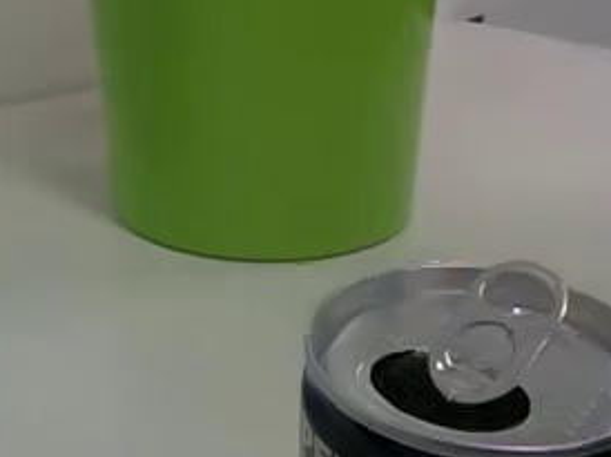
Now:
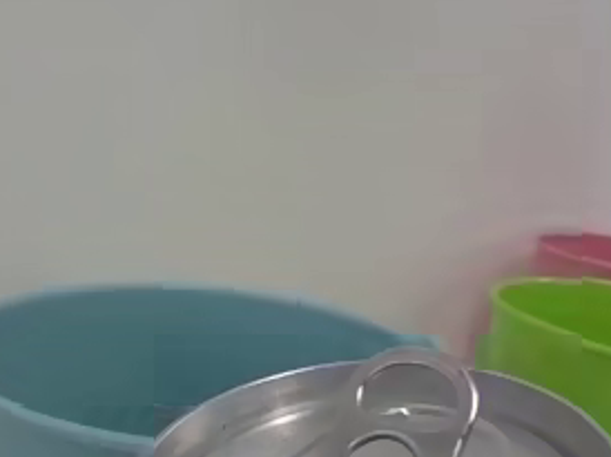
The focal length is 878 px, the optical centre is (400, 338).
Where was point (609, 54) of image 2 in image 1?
out of view
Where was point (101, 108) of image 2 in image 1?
out of view
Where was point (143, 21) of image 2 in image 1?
out of view
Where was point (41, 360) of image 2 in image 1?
out of view
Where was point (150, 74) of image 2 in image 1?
out of view
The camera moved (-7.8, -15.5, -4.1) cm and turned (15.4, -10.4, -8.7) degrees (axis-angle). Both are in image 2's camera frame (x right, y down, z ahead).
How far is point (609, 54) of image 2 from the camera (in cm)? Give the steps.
Same point in image 1: out of view, so can't triangulate
Depth by eye ≈ 69.4 cm
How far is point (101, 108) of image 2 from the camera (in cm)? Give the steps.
Same point in image 1: out of view, so can't triangulate
Depth by eye ≈ 46.1 cm
